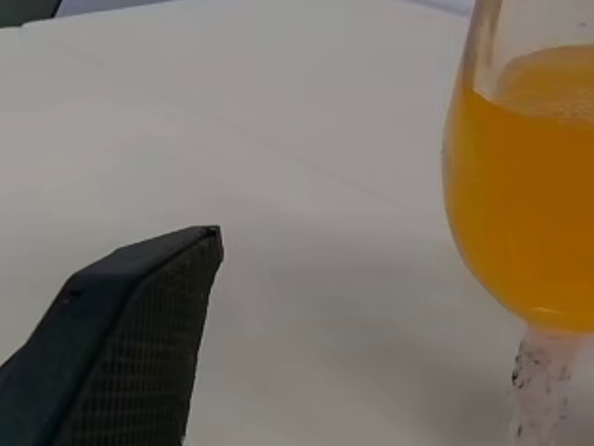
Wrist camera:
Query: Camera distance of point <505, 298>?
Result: roughly 176 mm
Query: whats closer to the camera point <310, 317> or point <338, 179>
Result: point <310, 317>
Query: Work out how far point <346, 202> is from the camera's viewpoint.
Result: roughly 416 mm
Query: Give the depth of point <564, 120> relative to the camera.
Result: roughly 145 mm
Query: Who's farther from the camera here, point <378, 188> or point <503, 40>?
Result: point <378, 188>
